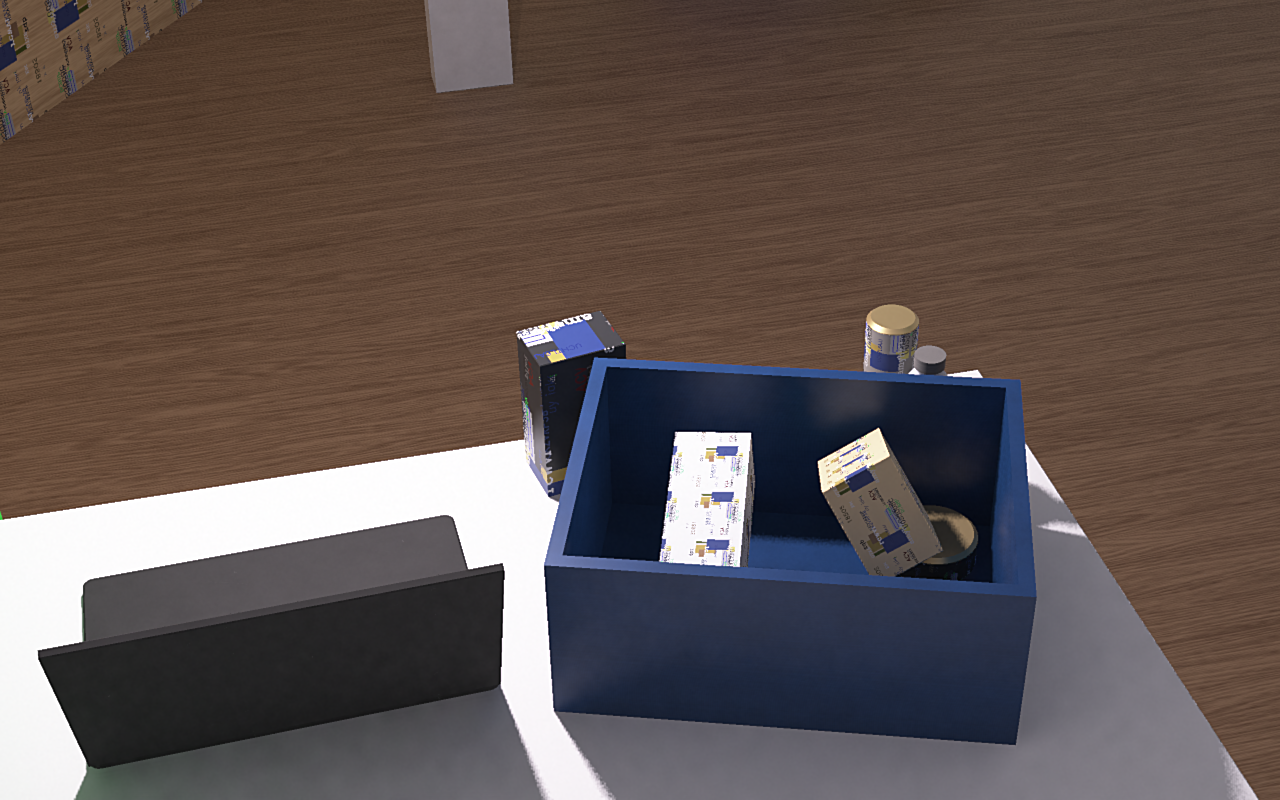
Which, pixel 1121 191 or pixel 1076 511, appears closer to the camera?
pixel 1076 511

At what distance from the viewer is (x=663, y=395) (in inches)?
69.75

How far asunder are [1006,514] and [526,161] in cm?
264.2

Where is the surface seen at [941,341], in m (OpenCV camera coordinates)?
(0.574, -0.111, 3.541)

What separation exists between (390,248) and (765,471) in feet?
7.15

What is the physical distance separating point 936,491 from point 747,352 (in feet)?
5.70

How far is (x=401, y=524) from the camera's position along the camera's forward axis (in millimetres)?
1825

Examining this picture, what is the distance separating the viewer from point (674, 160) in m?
4.13

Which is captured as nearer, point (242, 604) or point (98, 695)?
point (98, 695)

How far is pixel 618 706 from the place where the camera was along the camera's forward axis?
1619mm

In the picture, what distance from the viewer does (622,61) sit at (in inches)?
178.74

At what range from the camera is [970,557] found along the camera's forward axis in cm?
174.2

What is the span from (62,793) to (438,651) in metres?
0.34

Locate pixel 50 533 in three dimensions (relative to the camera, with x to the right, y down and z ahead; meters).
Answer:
(-0.584, 0.132, 1.844)

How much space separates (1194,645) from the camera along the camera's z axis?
286.3cm

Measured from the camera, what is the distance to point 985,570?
1765 mm

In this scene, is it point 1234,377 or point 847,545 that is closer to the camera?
point 847,545

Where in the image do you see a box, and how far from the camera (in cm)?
(877, 506), 158.6 cm
